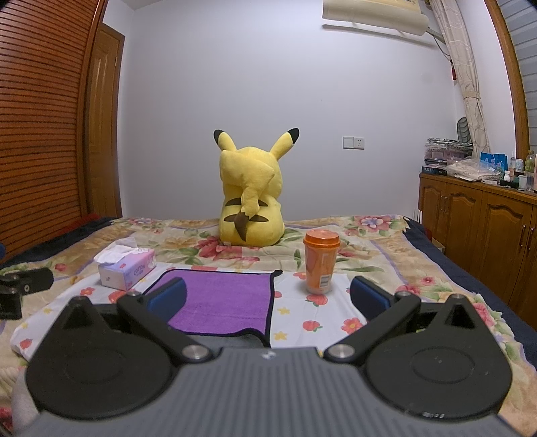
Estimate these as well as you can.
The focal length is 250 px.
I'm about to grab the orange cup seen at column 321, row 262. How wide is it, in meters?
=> The orange cup seen at column 321, row 262 measures 0.067 m across.
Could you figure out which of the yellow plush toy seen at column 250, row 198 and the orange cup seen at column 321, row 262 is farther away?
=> In terms of distance to the camera, between the yellow plush toy seen at column 250, row 198 and the orange cup seen at column 321, row 262 the larger belongs to the yellow plush toy.
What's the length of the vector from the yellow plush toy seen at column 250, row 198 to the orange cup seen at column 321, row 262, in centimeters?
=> As the crow flies, the yellow plush toy seen at column 250, row 198 to the orange cup seen at column 321, row 262 is 38.4 cm.
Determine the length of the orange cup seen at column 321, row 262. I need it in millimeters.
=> In real life, the orange cup seen at column 321, row 262 is about 148 mm long.
